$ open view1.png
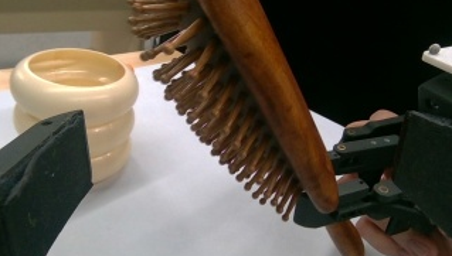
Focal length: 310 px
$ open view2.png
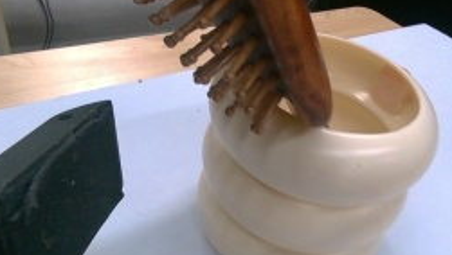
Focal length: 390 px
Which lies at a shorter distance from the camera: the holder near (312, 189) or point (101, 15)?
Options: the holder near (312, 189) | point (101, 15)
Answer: the holder near (312, 189)
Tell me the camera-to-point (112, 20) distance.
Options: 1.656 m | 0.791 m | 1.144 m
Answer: 1.656 m
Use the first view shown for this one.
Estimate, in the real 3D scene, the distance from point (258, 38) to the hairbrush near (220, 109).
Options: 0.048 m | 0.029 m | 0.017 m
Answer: 0.029 m
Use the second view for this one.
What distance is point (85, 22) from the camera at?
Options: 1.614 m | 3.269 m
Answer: 1.614 m
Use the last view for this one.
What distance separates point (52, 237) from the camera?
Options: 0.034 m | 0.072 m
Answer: 0.072 m
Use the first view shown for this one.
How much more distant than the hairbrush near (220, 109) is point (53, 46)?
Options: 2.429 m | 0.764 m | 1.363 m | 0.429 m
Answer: 1.363 m
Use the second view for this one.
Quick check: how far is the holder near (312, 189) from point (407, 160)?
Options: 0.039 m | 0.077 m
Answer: 0.039 m
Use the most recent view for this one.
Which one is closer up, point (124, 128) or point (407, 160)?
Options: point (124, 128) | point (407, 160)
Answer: point (407, 160)
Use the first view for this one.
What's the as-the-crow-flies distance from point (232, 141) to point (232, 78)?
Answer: 0.024 m
